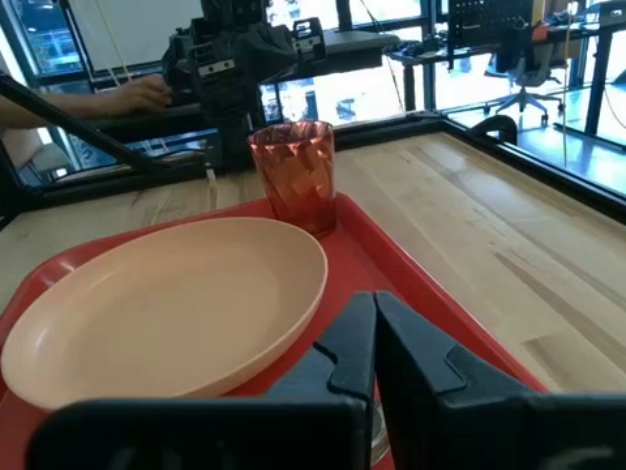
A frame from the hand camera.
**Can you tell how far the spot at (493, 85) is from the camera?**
Somewhere near 3588 mm.

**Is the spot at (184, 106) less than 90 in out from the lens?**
yep

